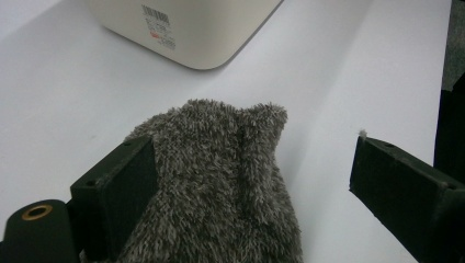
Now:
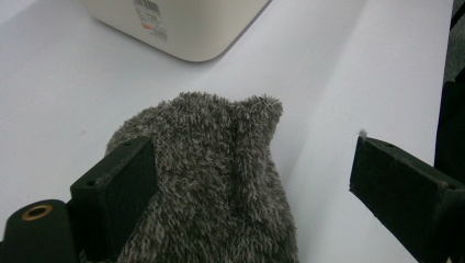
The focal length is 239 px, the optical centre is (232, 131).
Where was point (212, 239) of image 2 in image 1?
[220, 241]
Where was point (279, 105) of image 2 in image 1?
[284, 113]
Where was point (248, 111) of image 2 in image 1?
[254, 118]
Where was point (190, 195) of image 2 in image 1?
[199, 198]
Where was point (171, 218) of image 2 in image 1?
[182, 220]
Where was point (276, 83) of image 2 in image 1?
[280, 91]
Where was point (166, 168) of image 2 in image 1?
[177, 172]
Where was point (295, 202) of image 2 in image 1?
[299, 206]
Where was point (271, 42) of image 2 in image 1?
[274, 51]
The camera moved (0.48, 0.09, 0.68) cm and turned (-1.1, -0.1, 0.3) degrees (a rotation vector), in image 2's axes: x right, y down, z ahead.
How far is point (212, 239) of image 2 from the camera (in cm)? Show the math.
Match in image 1: (220, 241)
Lens distortion: small
With the camera's turn undone = (220, 241) rotated by (1.1, 0.1, -0.3) degrees = (221, 236)
Shift in x = 221 - 212 = 9 px, too small to triangulate
Estimated depth ≈ 12.4 cm
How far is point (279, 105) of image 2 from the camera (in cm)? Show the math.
Match in image 1: (284, 113)
Lens distortion: small
With the camera's turn undone = (284, 113) rotated by (1.1, 0.1, -0.3) degrees = (284, 108)
Shift in x = 284 - 279 = 5 px, too small to triangulate
Estimated depth ≈ 15.1 cm
